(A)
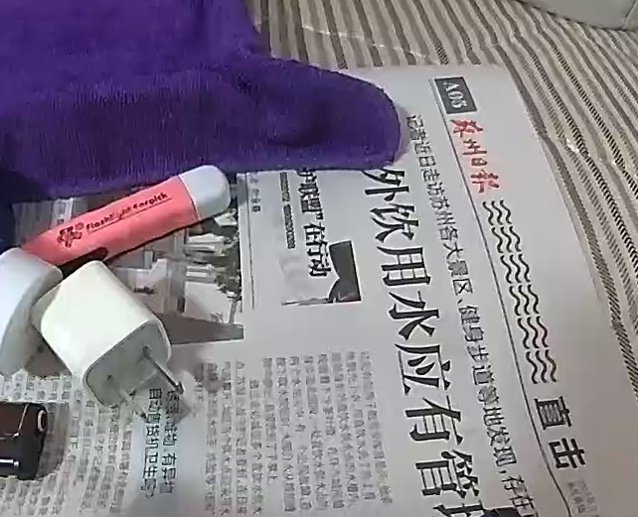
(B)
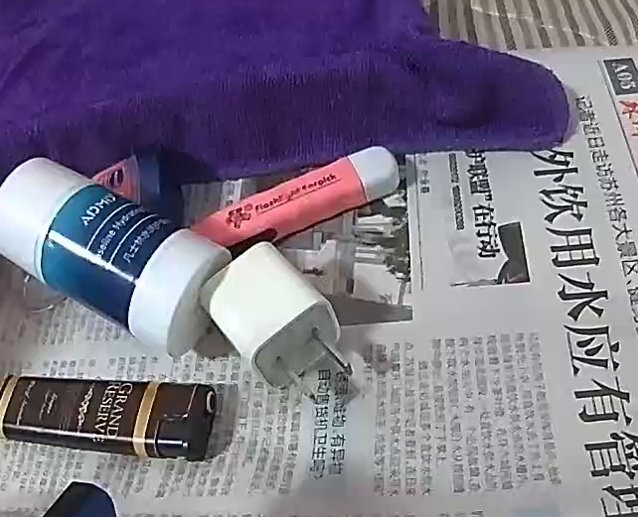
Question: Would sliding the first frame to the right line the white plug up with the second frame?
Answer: yes

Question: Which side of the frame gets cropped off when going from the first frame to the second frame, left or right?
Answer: right

